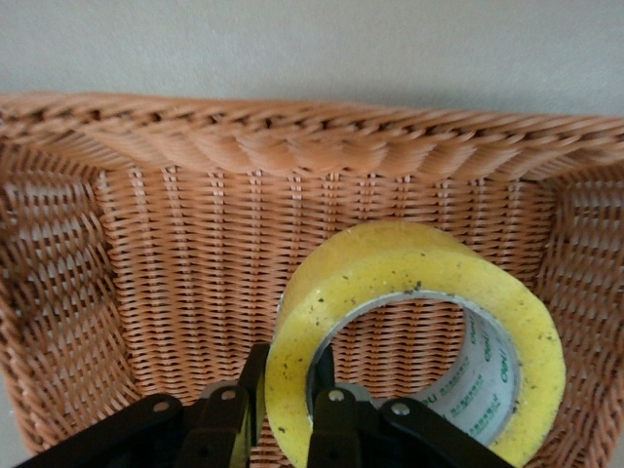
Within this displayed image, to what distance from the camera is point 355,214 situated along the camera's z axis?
23.3 centimetres

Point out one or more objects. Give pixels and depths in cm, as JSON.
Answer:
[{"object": "tape", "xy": [419, 263], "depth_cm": 12.6}]

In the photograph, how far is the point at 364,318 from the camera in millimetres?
254

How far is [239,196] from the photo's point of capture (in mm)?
228

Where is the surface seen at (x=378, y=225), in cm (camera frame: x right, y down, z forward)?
(2.8, -0.5, 16.6)

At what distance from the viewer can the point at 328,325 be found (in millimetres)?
131

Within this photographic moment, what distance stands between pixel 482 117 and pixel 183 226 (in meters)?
0.175

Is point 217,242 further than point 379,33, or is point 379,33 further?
point 217,242

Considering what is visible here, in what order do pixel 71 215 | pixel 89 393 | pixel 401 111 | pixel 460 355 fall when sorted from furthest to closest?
pixel 89 393 → pixel 71 215 → pixel 460 355 → pixel 401 111

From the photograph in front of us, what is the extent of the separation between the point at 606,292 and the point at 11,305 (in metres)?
0.318

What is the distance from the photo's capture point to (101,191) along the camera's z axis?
0.733 feet

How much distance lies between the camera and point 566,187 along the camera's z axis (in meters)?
0.220

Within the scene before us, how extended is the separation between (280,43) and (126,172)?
114 millimetres

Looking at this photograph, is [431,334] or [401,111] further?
[431,334]

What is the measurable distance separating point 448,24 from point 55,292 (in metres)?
0.262

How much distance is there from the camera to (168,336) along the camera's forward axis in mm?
262

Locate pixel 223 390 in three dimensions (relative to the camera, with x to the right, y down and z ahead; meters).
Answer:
(-0.029, 0.049, 0.121)

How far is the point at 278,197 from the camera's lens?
0.229 meters
